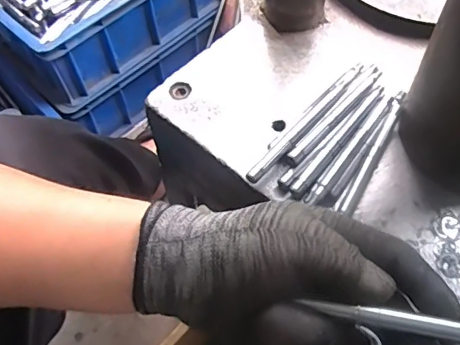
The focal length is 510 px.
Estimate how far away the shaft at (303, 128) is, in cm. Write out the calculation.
Opposite edges: (246, 176), (367, 65)
Real span ≈ 14.8 cm
Span in pixels = sqrt((367 - 246)^2 + (176 - 65)^2) = 164 px
Depth = focal length * real span / span in pixels = 510 * 14.8 / 164 = 46.0 cm
